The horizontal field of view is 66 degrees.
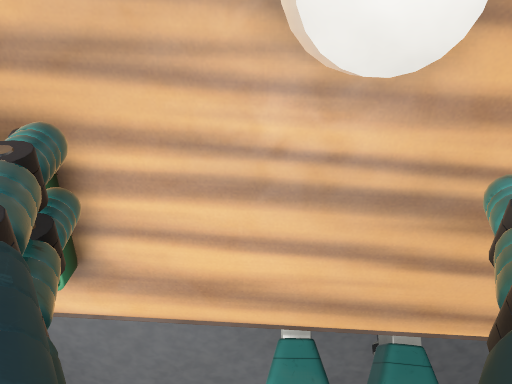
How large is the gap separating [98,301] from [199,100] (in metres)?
0.19

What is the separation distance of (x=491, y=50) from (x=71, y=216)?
0.22m

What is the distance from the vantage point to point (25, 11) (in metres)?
0.21

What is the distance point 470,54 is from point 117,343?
1590mm

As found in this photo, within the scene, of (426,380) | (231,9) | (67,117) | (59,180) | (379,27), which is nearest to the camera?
(379,27)

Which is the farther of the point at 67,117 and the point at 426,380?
the point at 426,380

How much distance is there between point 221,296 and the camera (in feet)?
1.00

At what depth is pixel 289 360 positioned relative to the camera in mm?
676

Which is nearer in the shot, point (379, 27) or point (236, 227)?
point (379, 27)

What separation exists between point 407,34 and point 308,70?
0.298 ft

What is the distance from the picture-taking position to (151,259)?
0.955ft

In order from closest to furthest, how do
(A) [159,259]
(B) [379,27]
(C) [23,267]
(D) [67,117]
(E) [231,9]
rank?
1. (C) [23,267]
2. (B) [379,27]
3. (E) [231,9]
4. (D) [67,117]
5. (A) [159,259]

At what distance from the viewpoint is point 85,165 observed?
25.5 cm

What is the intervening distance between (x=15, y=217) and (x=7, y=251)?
0.048 ft

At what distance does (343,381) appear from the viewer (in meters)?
1.56

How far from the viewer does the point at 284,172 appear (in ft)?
0.82

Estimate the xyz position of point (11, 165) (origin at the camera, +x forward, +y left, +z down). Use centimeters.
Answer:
(9.3, 5.8, -0.6)

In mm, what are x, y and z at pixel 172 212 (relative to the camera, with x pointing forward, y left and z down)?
(270, 57, 14)

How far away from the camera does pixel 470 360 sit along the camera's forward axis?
1.47 m

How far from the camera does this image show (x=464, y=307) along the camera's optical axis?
0.986 feet

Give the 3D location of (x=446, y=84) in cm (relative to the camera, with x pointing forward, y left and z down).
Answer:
(22.0, -10.6, -6.0)

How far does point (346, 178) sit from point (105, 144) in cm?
15.3
